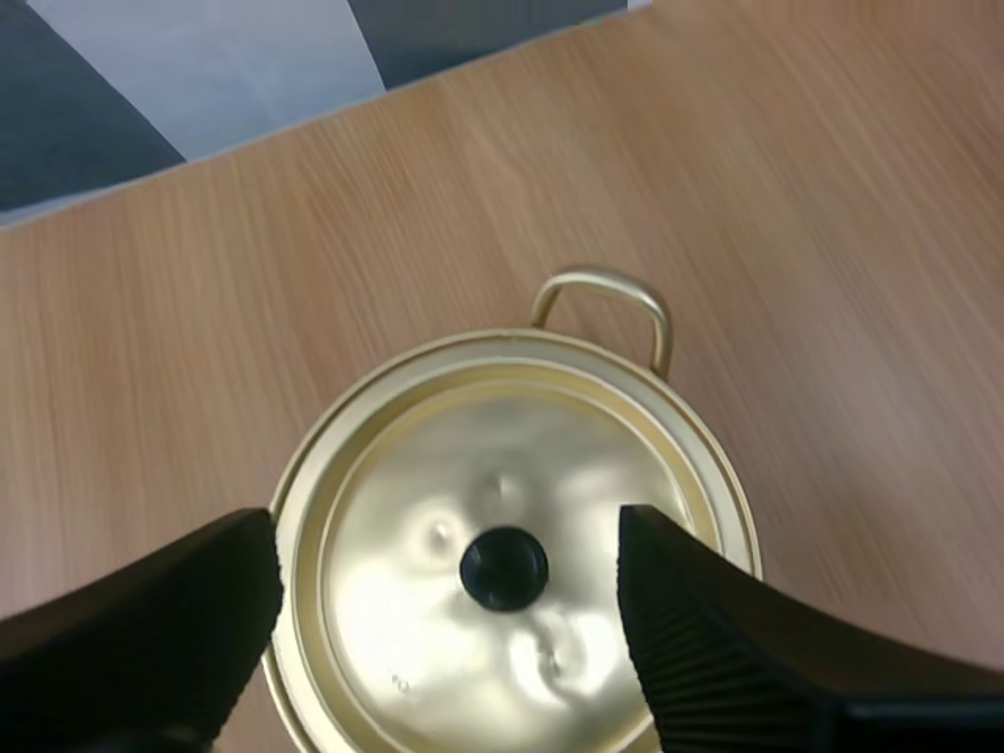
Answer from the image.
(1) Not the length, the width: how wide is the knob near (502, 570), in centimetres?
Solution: 2.6 centimetres
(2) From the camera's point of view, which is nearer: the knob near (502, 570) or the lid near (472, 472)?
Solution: the knob
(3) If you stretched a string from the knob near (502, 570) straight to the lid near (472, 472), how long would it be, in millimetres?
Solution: 46 millimetres
